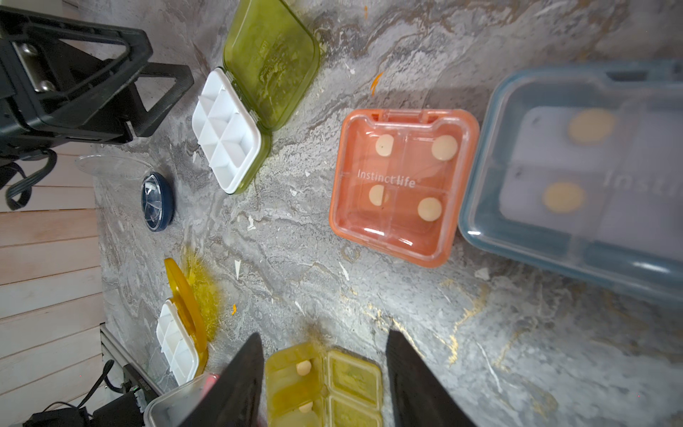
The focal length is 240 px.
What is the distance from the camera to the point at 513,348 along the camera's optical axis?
11.5cm

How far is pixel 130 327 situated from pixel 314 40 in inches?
22.53

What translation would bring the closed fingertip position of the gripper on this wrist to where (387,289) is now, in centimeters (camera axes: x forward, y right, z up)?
(5.5, 3.7, 0.4)

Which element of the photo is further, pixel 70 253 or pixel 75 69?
pixel 70 253

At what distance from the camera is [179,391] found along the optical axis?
0.733ft

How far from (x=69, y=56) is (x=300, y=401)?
0.893ft

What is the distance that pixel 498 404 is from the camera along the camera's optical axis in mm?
119

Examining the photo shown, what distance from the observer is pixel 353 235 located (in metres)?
0.140

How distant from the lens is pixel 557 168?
0.102 metres

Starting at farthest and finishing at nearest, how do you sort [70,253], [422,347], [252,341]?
[70,253]
[422,347]
[252,341]

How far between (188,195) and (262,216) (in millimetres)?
136

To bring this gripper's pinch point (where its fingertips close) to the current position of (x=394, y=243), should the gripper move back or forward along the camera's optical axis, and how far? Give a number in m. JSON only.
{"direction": "forward", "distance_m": 0.034}

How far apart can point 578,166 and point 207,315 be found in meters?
0.337

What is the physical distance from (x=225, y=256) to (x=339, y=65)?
0.659ft

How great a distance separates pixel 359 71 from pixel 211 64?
17.7 cm

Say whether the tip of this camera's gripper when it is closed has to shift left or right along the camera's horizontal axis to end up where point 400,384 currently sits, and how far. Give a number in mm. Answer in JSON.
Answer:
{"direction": "right", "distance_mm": 24}

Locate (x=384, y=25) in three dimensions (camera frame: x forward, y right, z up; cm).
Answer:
(14.0, 3.4, 10.1)

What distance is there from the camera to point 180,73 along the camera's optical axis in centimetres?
22.1

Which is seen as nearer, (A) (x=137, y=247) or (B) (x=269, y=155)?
(B) (x=269, y=155)

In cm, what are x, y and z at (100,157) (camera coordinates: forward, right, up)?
(50.2, -47.7, 10.5)

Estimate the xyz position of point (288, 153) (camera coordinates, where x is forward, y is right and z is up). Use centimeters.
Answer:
(19.0, -3.1, 4.3)

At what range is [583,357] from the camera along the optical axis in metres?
0.101

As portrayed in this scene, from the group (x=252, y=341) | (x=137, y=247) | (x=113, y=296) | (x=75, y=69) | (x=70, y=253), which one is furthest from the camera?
(x=70, y=253)

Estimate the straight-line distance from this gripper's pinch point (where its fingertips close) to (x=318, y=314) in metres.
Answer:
0.092

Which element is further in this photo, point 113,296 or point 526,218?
point 113,296

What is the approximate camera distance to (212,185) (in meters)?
0.257

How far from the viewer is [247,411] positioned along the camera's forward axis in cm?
7.7
